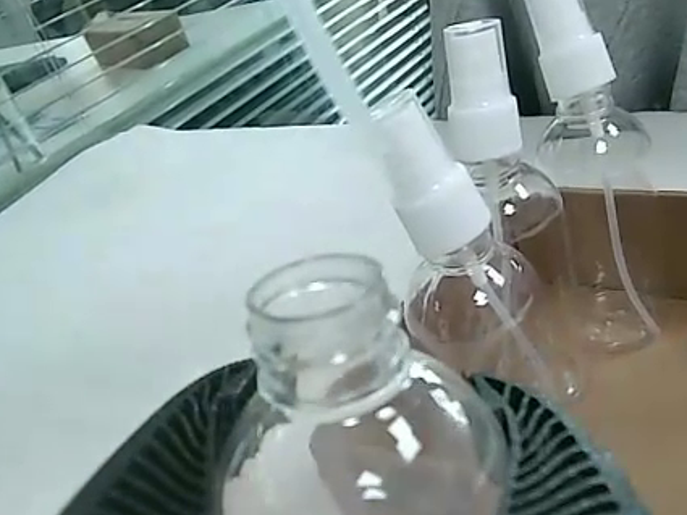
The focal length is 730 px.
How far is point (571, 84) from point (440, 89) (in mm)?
330

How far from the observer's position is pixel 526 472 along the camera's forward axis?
96 mm

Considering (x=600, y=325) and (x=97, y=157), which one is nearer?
(x=600, y=325)

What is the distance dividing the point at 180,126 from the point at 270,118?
153 millimetres

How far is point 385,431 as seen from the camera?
99 millimetres

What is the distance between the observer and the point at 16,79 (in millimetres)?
804

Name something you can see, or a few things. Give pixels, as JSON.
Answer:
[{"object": "clear open-necked bottle", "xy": [361, 439]}]

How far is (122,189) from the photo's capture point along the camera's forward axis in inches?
25.53

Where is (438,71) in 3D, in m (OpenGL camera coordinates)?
(0.072, 0.141, -0.550)

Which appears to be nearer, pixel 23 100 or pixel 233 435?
pixel 233 435

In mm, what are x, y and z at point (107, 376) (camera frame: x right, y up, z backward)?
(-127, -65, -402)

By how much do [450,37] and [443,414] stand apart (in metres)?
0.14

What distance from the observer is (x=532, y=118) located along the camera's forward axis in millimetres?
517

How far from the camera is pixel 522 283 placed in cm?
20.0

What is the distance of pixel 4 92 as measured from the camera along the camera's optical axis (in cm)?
78.0

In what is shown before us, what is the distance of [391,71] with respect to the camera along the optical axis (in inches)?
48.52

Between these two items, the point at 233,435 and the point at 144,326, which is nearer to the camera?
the point at 233,435

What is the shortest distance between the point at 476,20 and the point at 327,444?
45.9cm
